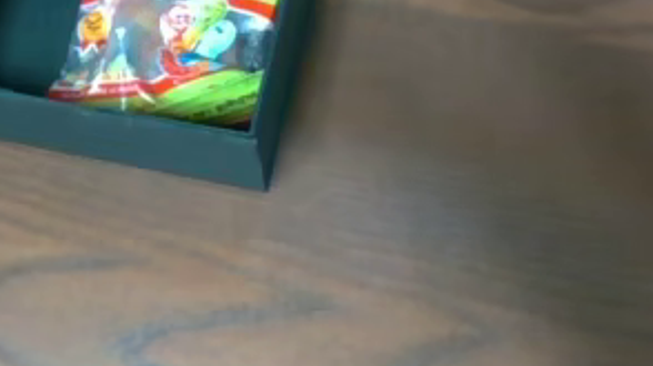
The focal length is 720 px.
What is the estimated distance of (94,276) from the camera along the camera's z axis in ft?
1.243

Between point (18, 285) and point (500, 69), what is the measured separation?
296mm

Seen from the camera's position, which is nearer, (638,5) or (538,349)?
(538,349)

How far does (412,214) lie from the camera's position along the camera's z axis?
39.7 cm

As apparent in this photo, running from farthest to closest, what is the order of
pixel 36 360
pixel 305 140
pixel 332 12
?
pixel 332 12, pixel 305 140, pixel 36 360

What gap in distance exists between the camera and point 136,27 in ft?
1.288

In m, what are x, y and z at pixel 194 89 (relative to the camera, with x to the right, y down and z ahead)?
(-0.070, -0.049, 0.378)

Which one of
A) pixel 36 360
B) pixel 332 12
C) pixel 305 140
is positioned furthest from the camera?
pixel 332 12

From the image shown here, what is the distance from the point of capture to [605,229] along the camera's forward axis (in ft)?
1.308

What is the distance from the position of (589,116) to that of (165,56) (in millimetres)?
236

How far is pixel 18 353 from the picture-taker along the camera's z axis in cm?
36.4

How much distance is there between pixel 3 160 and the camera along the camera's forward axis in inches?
15.66

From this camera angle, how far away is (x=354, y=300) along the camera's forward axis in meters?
0.381

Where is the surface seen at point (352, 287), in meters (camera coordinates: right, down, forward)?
(0.012, 0.055, 0.383)

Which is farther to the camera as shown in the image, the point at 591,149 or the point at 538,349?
the point at 591,149

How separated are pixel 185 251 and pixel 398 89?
152 millimetres

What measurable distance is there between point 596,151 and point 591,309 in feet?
0.285

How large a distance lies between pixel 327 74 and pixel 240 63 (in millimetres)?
58

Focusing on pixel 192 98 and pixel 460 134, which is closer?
pixel 192 98

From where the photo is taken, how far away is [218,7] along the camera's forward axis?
0.401m

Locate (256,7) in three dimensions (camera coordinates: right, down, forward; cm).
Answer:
(-4.0, -9.7, 40.0)

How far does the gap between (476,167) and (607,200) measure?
70mm

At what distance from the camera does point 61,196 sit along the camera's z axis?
0.393m
